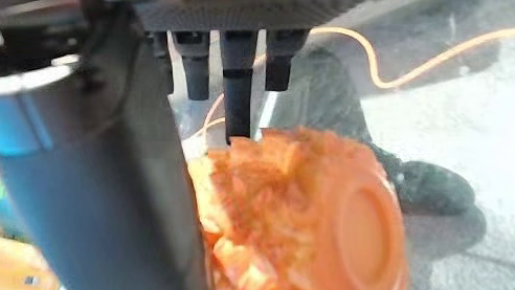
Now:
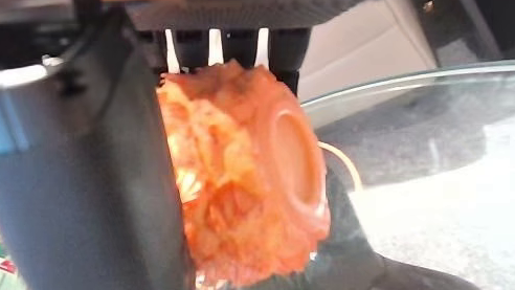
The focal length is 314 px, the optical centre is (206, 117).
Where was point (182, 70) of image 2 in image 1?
moved
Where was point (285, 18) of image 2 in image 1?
on the gripper
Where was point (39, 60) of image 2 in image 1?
on the gripper
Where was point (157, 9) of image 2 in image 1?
on the gripper
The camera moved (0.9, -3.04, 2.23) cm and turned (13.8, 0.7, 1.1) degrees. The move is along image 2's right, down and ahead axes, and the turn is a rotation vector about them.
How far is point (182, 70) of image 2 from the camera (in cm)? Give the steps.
Same point in image 1: it moved, so can't triangulate
Depth ≈ 12.4 cm
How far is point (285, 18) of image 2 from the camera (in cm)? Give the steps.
Same point in image 1: it moves with the camera, so can't triangulate
Depth ≈ 7.9 cm
